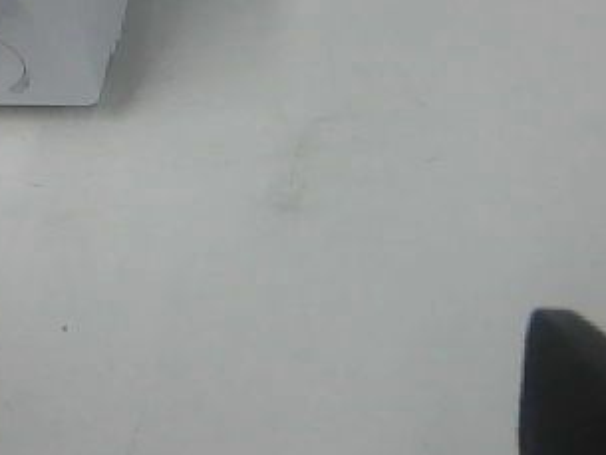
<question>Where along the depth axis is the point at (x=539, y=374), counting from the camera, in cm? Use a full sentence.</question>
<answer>The point at (x=539, y=374) lies at roughly 12.0 cm from the camera.</answer>
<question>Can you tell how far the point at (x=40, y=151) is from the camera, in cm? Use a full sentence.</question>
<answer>From the viewpoint of this photo, the point at (x=40, y=151) is 44.4 cm away.</answer>
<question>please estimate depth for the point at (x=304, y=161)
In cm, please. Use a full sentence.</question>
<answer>From where the picture was taken, the point at (x=304, y=161) is about 43.7 cm away.</answer>
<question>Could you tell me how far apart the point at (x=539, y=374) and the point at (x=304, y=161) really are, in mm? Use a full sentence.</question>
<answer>The Euclidean distance from the point at (x=539, y=374) to the point at (x=304, y=161) measures 322 mm.</answer>
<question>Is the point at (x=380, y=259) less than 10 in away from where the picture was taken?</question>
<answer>no</answer>
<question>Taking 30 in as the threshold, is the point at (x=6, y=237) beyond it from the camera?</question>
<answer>no</answer>
